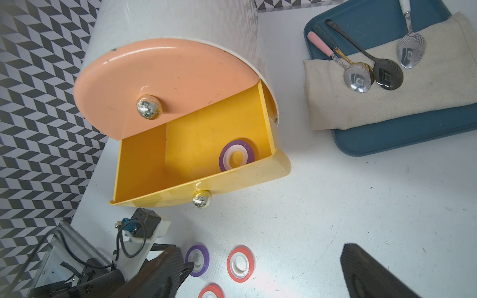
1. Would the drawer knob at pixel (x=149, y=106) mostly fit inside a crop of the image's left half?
Yes
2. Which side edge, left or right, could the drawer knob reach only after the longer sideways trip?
Right
